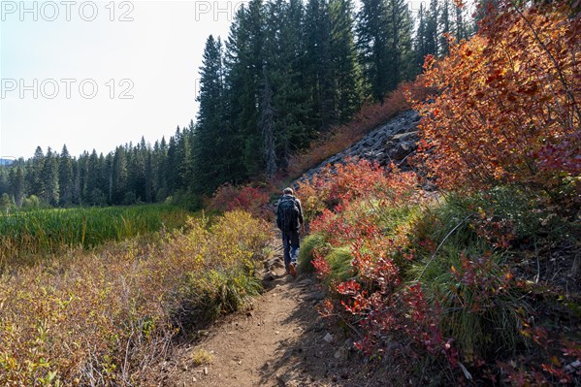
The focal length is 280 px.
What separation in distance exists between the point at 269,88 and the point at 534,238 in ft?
64.0

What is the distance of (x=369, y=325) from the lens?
116 inches

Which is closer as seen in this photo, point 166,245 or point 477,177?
point 477,177

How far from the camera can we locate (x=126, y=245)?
7209 millimetres

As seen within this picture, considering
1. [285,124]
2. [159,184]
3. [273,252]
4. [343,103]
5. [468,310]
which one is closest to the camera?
[468,310]

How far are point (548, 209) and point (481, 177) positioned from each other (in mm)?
1047

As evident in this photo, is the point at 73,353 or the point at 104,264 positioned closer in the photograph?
the point at 73,353

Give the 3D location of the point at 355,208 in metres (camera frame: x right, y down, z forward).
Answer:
(1.37, 0.31, 5.92)

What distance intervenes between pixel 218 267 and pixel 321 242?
206 centimetres

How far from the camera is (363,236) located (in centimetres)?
463

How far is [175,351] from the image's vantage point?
11.5 feet

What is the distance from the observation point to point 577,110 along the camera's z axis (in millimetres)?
2347

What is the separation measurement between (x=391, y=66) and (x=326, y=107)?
6983 mm

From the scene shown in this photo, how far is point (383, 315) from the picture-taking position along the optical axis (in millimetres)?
2756

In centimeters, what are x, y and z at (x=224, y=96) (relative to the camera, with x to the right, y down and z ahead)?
(-630, -925, 2672)

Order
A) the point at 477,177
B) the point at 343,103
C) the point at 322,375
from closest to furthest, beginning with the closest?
the point at 322,375
the point at 477,177
the point at 343,103

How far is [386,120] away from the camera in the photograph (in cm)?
1833

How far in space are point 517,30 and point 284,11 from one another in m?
25.3

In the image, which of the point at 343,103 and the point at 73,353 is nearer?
the point at 73,353

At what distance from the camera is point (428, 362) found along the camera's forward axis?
232cm

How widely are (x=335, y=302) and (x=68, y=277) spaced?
4393mm

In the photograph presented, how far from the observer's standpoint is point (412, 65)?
29.3m

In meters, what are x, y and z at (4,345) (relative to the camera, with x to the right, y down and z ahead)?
(-2.49, 1.32, 2.44)
